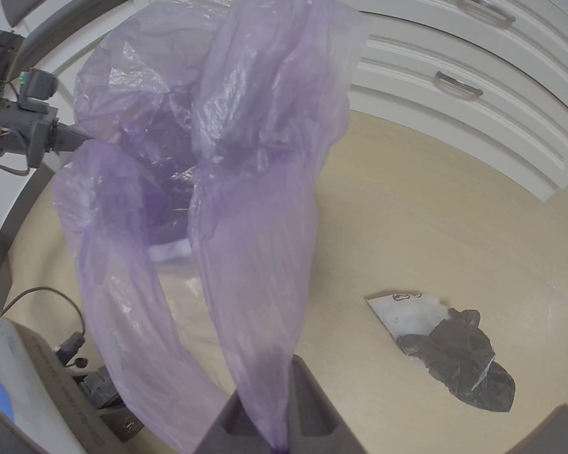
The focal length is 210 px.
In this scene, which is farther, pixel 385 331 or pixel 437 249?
pixel 437 249

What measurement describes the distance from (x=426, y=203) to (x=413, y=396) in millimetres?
347

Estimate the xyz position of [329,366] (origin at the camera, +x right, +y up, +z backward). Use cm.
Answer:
(6.8, -19.9, -25.5)

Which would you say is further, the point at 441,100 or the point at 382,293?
the point at 441,100

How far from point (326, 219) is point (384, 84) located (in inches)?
14.62

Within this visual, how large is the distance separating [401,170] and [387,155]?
0.161ft

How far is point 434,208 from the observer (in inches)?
14.43

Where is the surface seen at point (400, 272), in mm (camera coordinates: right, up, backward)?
(194, -71, -314)

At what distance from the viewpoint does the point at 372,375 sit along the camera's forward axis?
24.2 cm

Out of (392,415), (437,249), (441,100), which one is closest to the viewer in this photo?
(392,415)

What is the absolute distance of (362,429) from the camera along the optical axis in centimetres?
20.3

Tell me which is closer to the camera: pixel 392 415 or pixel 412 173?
pixel 392 415

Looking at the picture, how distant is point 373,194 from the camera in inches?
15.44

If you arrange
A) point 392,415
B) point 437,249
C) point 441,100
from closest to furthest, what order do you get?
point 392,415 < point 437,249 < point 441,100

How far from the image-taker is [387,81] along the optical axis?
0.412 m

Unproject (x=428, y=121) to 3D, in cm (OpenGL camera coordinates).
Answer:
(36.5, 27.2, -43.9)

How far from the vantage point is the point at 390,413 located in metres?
0.209

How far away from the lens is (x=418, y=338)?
20.3cm

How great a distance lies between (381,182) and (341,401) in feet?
1.313

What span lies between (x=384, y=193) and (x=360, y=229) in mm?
101

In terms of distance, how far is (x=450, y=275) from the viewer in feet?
0.985

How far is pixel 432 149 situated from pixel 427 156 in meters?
0.042

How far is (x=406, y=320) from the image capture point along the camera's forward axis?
0.749 ft
